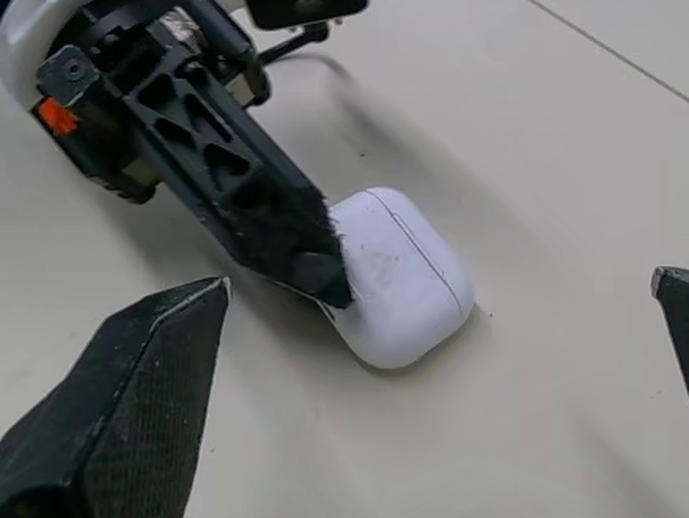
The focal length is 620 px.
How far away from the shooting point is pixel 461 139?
262 mm

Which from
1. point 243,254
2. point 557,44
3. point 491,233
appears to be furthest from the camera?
point 557,44

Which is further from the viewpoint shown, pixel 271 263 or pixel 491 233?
pixel 491 233

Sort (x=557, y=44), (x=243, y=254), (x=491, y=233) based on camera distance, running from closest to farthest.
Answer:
(x=243, y=254) → (x=491, y=233) → (x=557, y=44)

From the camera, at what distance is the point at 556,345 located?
19.2cm

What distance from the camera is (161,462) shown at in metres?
0.077

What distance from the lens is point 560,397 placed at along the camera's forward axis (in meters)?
0.180

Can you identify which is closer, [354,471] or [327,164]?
[354,471]

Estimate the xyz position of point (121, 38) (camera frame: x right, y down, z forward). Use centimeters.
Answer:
(-5.8, -5.7, 16.2)

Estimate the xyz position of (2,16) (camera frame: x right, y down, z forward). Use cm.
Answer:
(-9.8, -6.9, 17.9)

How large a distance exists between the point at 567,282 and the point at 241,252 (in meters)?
0.115

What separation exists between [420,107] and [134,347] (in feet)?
0.745

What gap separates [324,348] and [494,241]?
0.075 meters

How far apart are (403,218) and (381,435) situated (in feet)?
0.218

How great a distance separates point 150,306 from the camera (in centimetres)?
8.6

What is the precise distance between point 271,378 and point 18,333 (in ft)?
0.286

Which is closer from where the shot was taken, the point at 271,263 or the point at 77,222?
the point at 271,263

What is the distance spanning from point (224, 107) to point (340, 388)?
0.287 feet

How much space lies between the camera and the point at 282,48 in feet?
1.008

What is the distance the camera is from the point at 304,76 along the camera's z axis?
0.969 feet

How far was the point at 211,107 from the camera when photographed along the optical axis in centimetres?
15.6

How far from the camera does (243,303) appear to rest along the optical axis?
0.208 meters

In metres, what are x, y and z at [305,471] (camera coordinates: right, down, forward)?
(-0.010, 0.057, 0.170)
